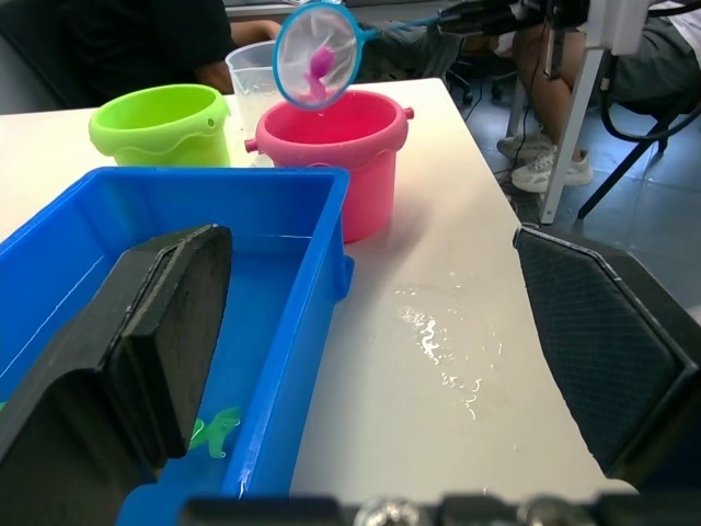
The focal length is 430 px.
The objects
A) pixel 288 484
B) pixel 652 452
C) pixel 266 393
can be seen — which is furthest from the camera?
pixel 288 484

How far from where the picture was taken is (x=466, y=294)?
0.287 m

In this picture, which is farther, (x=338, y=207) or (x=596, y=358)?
(x=338, y=207)

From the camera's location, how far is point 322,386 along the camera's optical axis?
23.7 centimetres

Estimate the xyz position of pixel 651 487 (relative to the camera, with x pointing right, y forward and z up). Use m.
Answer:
(0.044, 0.061, -0.033)

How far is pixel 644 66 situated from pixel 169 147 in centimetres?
122.5

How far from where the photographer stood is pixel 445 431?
21.2 cm

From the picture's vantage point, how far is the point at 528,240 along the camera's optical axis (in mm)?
92

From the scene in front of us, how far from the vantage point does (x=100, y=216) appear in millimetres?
305

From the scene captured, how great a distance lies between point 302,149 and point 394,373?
15.2cm

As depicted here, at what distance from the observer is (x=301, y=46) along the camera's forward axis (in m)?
0.302

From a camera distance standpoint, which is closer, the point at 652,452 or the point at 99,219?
the point at 652,452

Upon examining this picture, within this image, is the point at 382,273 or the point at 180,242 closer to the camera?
the point at 180,242

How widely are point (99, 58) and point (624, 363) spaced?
0.967 meters

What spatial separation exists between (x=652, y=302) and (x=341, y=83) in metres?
0.290

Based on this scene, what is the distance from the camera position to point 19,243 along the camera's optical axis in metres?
0.246

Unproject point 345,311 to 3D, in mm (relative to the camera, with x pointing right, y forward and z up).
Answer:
(-1, 282, -32)

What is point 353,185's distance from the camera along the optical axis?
296 millimetres

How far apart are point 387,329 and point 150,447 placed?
212 millimetres

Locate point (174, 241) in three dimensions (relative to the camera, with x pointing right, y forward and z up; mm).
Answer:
(-30, 75, 4)

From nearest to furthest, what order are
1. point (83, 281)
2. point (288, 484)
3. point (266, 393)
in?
point (266, 393)
point (288, 484)
point (83, 281)

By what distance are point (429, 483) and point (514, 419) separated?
5.5cm

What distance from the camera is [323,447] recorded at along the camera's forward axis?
209 millimetres
